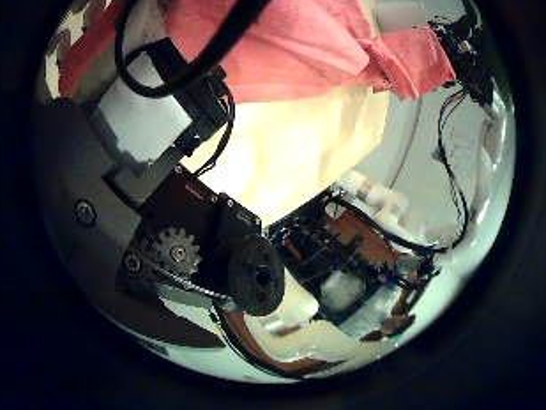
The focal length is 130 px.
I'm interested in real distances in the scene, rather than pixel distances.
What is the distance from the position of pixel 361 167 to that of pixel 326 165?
4.122ft

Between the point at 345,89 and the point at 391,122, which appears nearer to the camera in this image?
the point at 345,89

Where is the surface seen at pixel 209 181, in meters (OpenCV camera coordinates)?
(-0.109, -0.034, 0.221)

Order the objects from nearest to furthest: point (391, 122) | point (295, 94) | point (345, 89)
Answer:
point (295, 94)
point (345, 89)
point (391, 122)

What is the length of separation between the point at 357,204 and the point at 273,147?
68.95 inches

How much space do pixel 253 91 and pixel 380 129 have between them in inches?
27.97

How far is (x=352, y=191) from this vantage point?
0.515 metres

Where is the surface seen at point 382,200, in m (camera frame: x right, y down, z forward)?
(0.393, 0.028, 0.425)

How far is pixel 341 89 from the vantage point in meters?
0.210

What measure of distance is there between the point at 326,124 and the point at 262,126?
6.84 inches

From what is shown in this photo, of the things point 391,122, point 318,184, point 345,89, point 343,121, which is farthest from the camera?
point 391,122

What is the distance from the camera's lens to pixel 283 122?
0.206 meters

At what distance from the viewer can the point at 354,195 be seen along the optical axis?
20.42 inches

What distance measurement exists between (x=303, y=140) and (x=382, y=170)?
4.368 feet

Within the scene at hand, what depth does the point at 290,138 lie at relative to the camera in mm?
241

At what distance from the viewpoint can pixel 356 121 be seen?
32.2 centimetres

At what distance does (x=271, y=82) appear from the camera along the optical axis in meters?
0.137

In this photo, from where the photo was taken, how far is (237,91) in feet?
0.427

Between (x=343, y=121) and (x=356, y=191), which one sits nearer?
(x=343, y=121)

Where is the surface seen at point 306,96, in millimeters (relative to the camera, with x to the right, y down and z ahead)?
(66, -190, 182)

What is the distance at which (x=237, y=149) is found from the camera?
0.203 metres

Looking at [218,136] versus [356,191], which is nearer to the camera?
[218,136]

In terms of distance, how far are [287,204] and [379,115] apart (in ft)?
1.811
